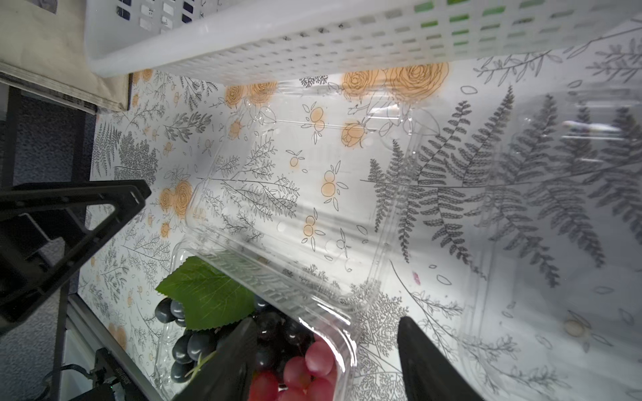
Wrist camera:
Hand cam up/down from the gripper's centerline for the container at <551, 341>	down
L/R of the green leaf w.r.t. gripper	left
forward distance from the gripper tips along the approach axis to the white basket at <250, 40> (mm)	36
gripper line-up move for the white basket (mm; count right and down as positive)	[-28, -101]
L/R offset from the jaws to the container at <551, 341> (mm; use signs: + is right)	116
